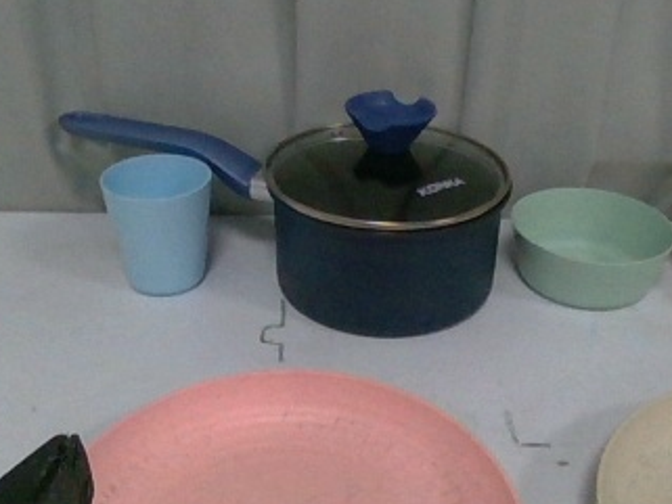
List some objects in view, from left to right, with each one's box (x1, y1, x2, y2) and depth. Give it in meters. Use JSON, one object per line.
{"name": "dark blue saucepan", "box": [61, 92, 513, 337], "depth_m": 0.609}
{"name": "light blue cup", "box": [100, 155, 211, 297], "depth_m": 0.559}

